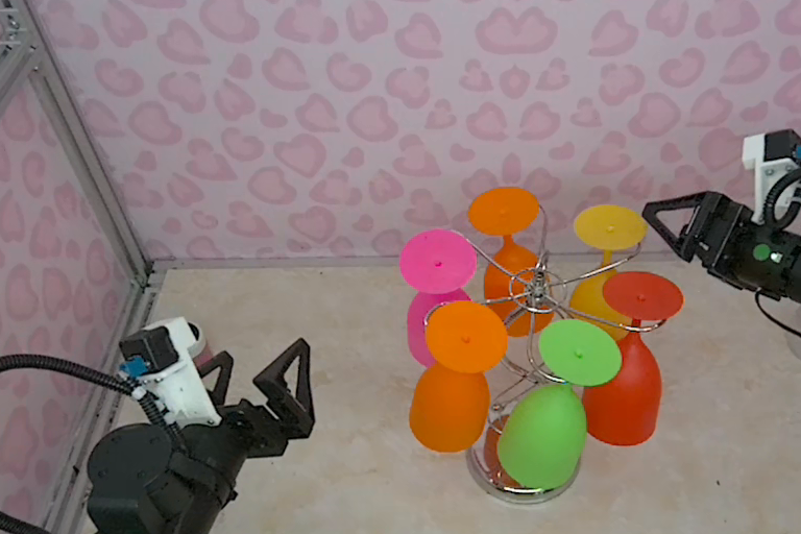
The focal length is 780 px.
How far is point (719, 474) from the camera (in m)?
0.994
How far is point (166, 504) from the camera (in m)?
0.546
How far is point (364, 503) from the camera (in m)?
0.976
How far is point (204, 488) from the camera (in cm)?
60.9
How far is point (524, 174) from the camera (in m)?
1.147
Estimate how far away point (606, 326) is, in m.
0.718
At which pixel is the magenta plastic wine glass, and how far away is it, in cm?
(437, 265), 76.7 cm
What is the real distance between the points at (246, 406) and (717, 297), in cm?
79.6
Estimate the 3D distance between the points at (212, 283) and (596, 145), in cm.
62.5
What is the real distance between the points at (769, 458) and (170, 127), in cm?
91.3
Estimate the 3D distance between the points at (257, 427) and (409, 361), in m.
0.204
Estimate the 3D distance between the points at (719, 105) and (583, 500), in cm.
55.8
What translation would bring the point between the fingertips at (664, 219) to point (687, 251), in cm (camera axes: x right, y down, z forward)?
0.0, 4.1, -8.6
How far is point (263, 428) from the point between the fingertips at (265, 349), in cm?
10.4
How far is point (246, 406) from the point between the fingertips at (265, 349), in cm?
10.7
